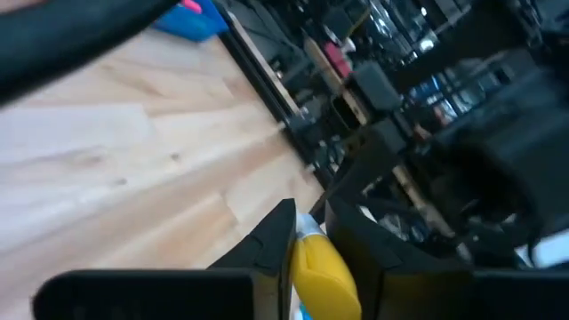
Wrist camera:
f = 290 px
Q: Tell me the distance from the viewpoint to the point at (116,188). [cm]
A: 24.3 centimetres
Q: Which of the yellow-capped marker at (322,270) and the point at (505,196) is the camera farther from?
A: The point at (505,196)
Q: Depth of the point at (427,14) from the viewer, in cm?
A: 362.4 centimetres
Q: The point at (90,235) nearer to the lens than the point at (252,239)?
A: No
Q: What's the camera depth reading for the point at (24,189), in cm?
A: 19.0 centimetres
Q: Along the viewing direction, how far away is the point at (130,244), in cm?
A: 22.6 centimetres
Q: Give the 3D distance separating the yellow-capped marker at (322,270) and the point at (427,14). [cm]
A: 441.1 centimetres
